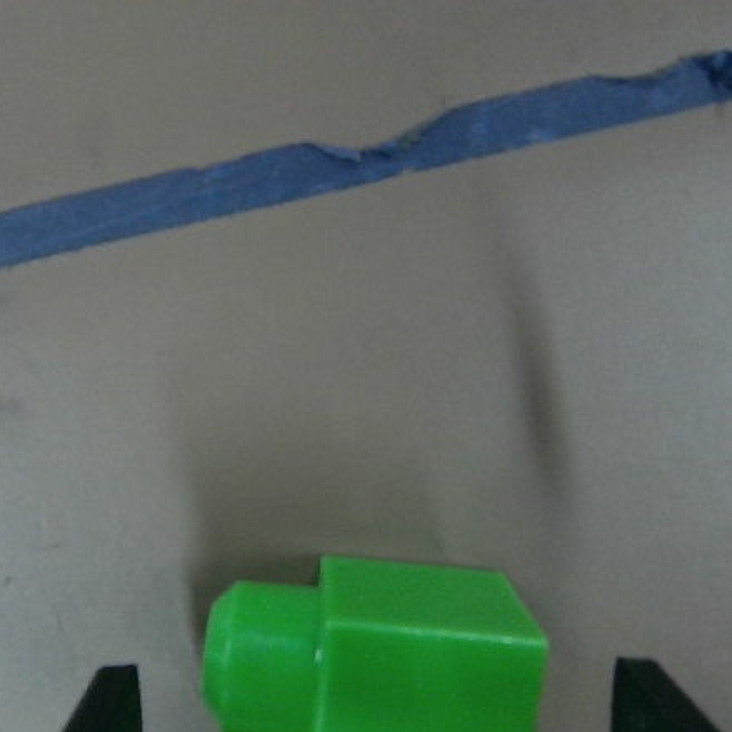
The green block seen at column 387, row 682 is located 3.3 cm from the end effector's fingertips.
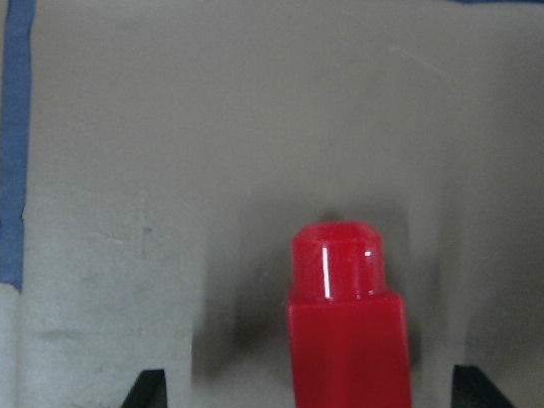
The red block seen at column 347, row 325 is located 4.6 cm from the end effector's fingertips.
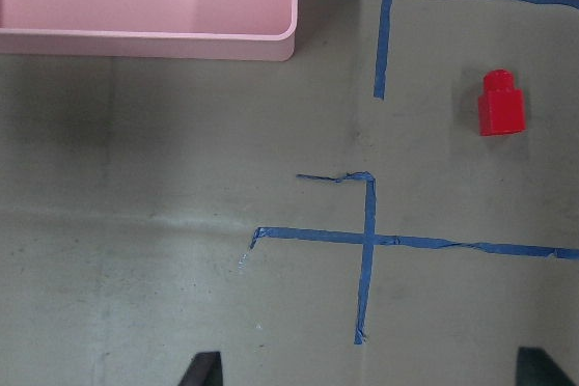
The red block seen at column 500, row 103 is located 33.0 cm from the end effector's fingertips.
